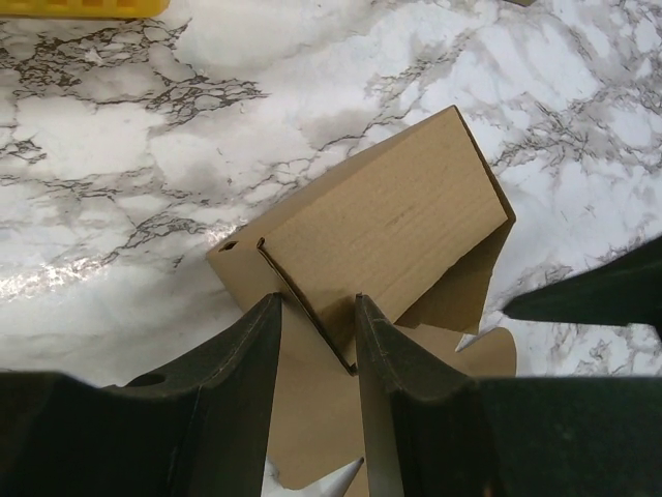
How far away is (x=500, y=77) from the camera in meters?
0.345

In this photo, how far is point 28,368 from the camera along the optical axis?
0.185 metres

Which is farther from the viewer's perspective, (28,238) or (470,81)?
(470,81)

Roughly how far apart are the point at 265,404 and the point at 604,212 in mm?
415

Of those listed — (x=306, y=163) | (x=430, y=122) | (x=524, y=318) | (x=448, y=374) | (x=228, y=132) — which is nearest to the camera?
(x=448, y=374)

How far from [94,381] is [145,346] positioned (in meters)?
0.027

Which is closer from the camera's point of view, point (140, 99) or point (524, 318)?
point (524, 318)

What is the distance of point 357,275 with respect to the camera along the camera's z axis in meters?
0.151

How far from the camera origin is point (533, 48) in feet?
1.210

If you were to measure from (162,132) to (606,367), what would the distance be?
1.396 feet

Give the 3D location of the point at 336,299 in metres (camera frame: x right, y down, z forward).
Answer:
(0.001, 0.017, 0.146)

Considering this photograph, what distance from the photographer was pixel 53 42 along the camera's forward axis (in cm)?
19.9

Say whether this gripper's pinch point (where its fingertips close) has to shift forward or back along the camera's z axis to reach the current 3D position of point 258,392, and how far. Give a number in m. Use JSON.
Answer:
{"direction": "back", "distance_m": 0.046}

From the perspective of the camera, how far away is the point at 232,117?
23.7 centimetres

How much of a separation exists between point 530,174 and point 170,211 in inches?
11.69

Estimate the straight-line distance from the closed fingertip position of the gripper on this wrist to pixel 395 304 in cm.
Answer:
3.3

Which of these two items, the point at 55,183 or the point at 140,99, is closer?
the point at 55,183

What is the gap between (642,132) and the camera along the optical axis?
1.456ft

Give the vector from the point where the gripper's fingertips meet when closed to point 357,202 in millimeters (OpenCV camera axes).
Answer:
(15, -38, 3)

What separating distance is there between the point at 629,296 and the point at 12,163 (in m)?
0.285

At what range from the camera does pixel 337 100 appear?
0.270m

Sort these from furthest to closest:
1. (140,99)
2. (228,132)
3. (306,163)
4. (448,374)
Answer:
(306,163), (228,132), (140,99), (448,374)

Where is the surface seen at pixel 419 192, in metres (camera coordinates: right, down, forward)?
(0.035, -0.025, 0.166)

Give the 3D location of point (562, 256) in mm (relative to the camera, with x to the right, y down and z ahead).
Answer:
(207, 3, 364)

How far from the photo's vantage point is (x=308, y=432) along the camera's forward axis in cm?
24.2

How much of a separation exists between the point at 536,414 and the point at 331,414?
234mm

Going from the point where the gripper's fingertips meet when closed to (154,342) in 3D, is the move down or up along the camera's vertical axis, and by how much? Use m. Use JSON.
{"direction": "down", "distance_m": 0.027}
